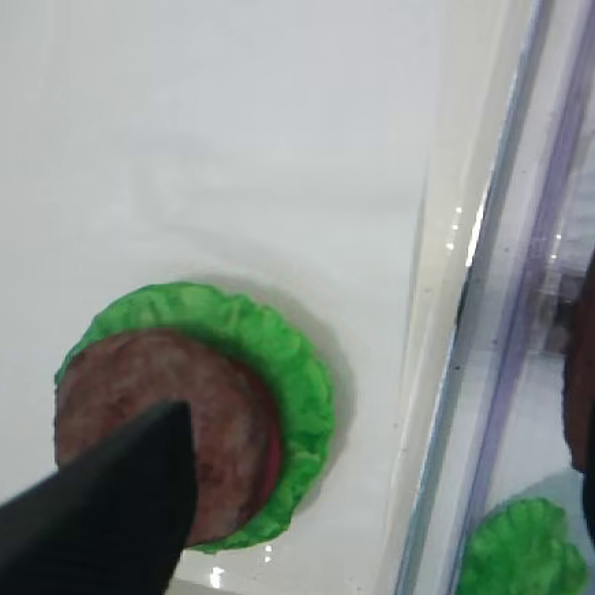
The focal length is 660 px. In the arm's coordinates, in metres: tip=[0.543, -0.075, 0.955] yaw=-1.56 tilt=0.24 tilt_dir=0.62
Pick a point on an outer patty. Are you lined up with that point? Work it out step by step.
Outer patty: pixel (128, 371)
Where the gripper would land: (441, 295)
Gap right in the picture ≈ -0.117 m
Gap up in the picture ≈ -0.026 m
Picture right, in the arm's axes = (cos(yaw), sin(yaw)) = (cos(-1.56), sin(-1.56)) = (0.011, -1.000)
Picture up, in the arm's axes = (-sin(yaw), cos(yaw)) = (1.000, 0.011)
Move = gap right * picture right + gap up * picture up = -0.117 * (0.011, -1.000) + (-0.026) * (1.000, 0.011) = (-0.027, 0.117) m
Target = tip + move = (0.543, -0.075) + (-0.027, 0.117) = (0.516, 0.042) m
Distance to move = sqrt((-0.027)^2 + 0.117^2) = 0.120 m
Lined up (within 0.02 m)? 0.120 >= 0.02, so no
